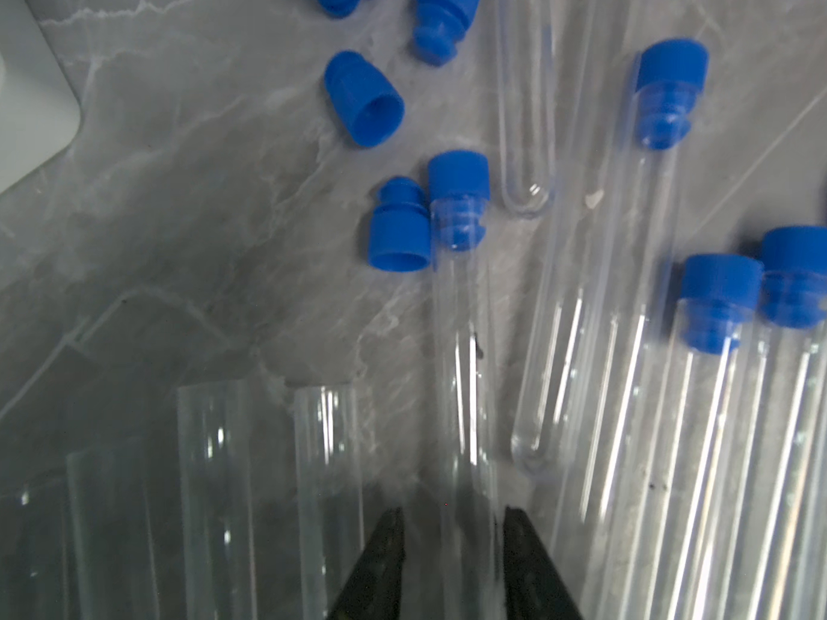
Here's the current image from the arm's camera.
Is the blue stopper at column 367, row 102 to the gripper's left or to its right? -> left
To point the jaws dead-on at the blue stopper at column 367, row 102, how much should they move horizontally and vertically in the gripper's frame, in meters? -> 0.023 m to the left, 0.084 m up
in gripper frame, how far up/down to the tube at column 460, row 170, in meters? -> 0.070 m up
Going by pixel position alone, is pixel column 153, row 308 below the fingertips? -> no
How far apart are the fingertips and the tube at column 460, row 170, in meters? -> 0.080 m
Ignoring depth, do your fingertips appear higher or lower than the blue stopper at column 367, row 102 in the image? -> lower
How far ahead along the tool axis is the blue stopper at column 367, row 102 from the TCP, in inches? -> 1.9 in
